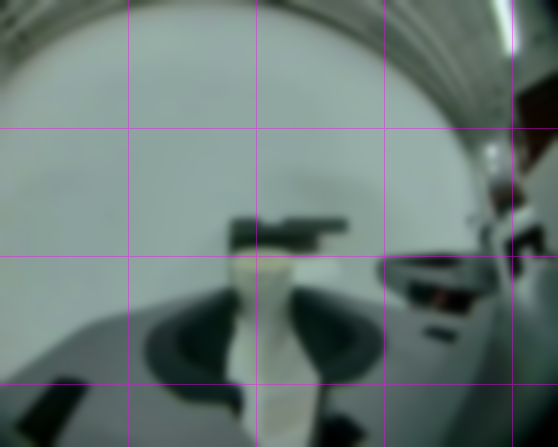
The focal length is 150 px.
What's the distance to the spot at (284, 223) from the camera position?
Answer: 186 mm or so.
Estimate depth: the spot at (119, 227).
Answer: It's roughly 191 mm from the lens.
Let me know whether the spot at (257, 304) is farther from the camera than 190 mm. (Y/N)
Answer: N
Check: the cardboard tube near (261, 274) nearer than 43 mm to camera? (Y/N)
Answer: N
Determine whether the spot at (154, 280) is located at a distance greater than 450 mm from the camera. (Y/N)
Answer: N
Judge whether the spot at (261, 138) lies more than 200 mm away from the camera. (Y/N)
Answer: Y
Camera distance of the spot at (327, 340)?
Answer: Maybe 77 mm.
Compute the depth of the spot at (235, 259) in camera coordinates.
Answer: I'd estimate 105 mm.
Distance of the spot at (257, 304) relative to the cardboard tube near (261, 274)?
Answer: Approximately 23 mm.
